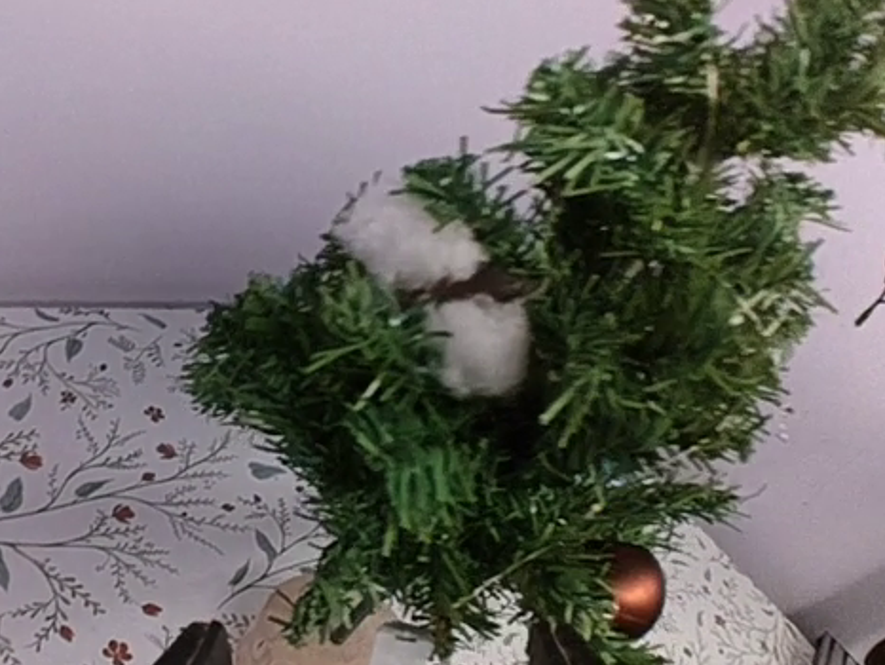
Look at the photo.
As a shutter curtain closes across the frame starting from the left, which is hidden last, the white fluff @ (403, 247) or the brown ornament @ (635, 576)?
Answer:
the brown ornament
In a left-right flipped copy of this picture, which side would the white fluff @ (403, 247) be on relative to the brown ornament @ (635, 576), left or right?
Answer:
right
